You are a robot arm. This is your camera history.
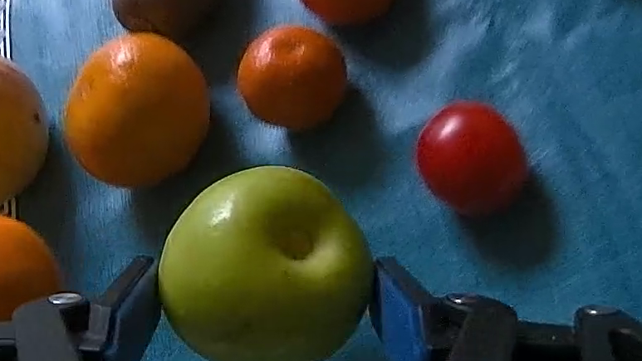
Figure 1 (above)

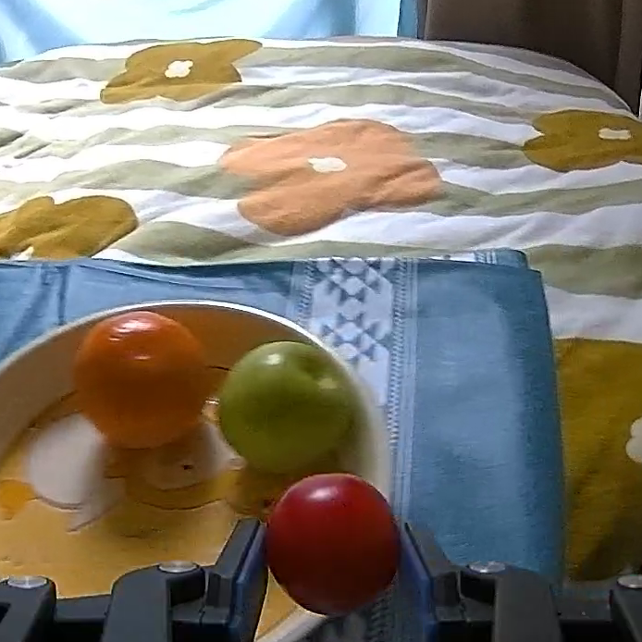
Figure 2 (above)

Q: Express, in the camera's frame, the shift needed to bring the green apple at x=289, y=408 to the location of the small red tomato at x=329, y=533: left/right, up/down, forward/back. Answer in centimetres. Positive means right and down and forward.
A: [1.5, 1.7, -14.1]
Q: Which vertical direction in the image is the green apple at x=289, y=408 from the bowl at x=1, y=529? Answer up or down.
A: up
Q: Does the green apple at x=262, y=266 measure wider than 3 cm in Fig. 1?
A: yes
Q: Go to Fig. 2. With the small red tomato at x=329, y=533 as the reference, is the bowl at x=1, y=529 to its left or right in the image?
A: left
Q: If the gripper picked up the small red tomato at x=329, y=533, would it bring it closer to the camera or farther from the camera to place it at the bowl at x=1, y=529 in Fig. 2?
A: farther
